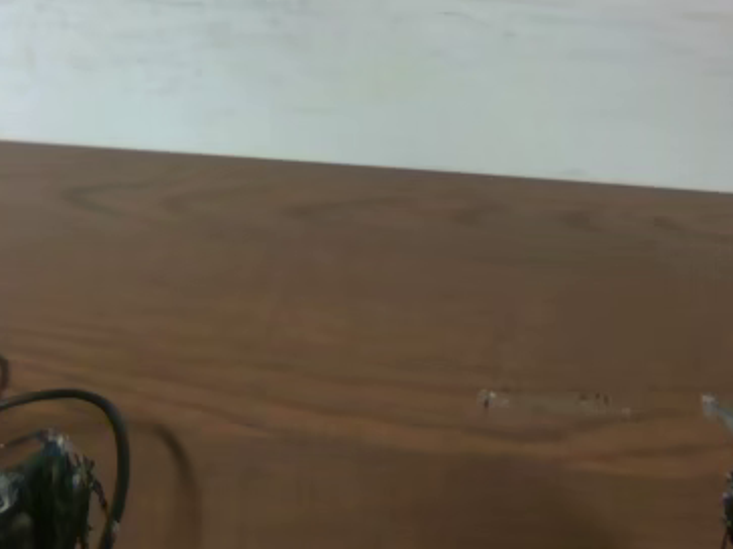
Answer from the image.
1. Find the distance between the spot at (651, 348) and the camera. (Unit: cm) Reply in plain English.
I'd say 39.4 cm.
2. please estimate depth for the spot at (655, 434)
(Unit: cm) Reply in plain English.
Looks like 33.2 cm.
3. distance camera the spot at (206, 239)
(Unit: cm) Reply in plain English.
I'd say 49.7 cm.
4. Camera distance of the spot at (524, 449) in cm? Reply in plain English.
32.5 cm, roughly.
